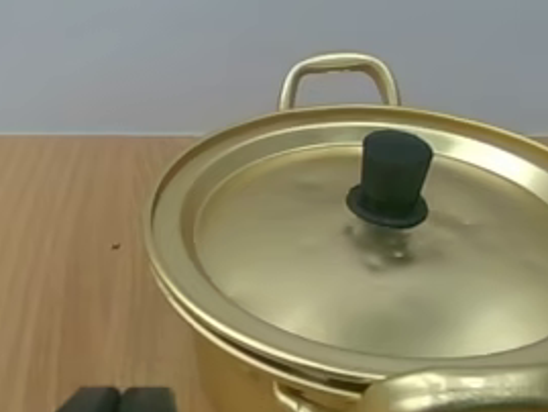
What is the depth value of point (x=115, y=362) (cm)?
31.6
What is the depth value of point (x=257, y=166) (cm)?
32.1
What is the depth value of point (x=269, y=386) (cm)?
23.5
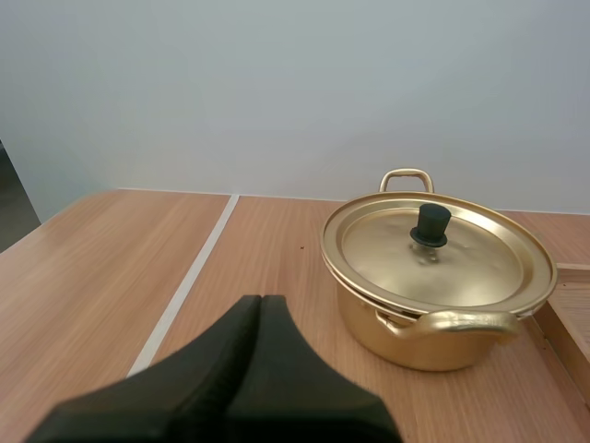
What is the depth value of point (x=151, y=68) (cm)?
43.2
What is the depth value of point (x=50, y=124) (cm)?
48.6
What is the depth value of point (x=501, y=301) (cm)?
22.4
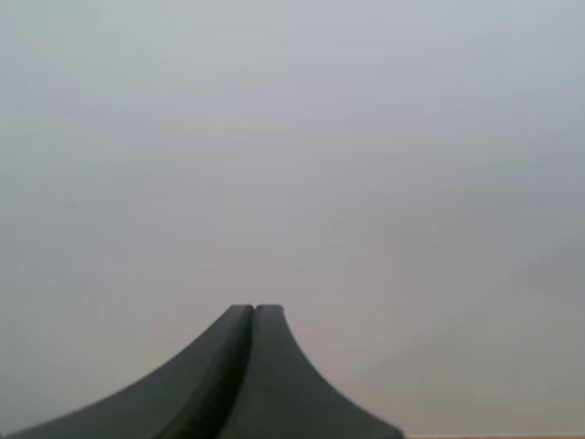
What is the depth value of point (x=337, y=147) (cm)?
44.9
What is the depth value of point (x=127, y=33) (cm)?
40.3
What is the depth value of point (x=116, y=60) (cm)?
41.4
